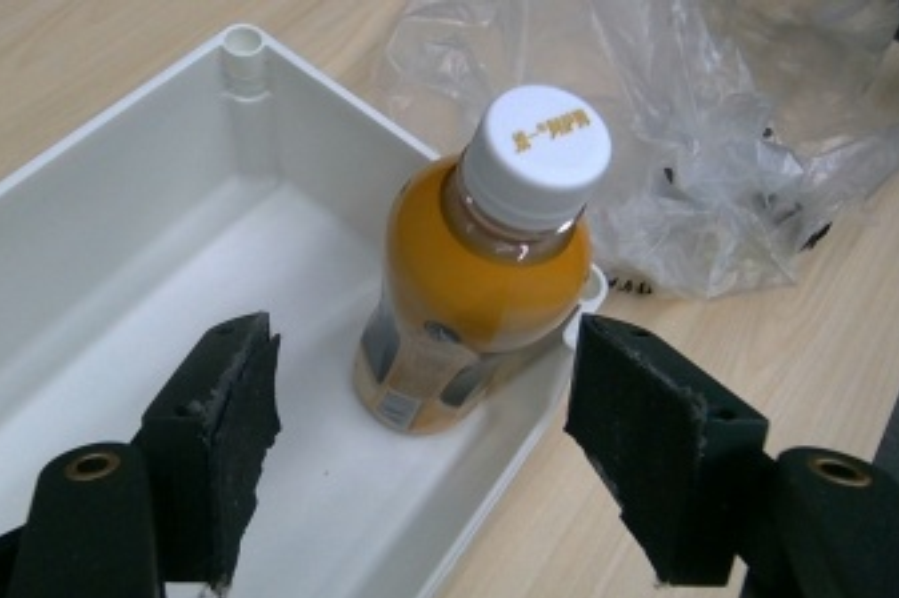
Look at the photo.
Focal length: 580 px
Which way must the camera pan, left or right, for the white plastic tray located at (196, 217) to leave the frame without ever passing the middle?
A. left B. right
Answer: B
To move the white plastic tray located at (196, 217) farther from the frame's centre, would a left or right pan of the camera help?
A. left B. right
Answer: B
